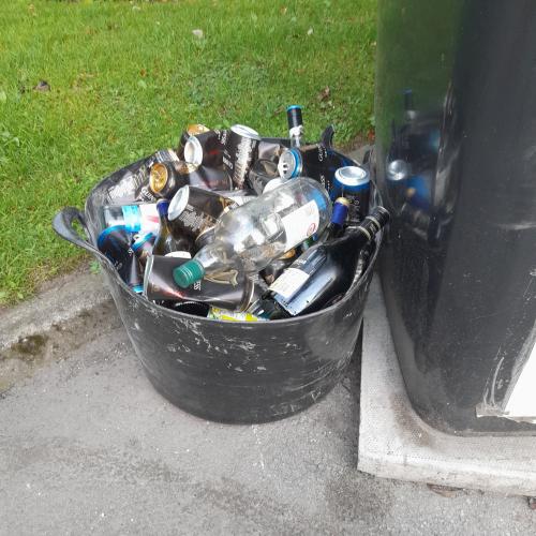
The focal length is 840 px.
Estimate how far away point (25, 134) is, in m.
1.801
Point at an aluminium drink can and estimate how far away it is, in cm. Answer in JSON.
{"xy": [312, 163], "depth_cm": 137.0}
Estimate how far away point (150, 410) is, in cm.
134.7
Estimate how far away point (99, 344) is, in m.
1.466
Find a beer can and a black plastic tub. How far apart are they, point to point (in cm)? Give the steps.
Beer can: pixel (197, 291), depth ~ 115.5 cm
Black plastic tub: pixel (229, 347), depth ~ 113.0 cm
Difference in the image plane ~ 8.9 cm
Depth difference = 115.5 - 113.0 = 2.5 cm
Distance = sqrt(difference in the image plane**2 + depth difference**2) = sqrt(8.9**2 + 2.5**2) = 9.2 cm
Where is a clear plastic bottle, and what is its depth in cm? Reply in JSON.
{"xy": [259, 232], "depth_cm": 122.5}
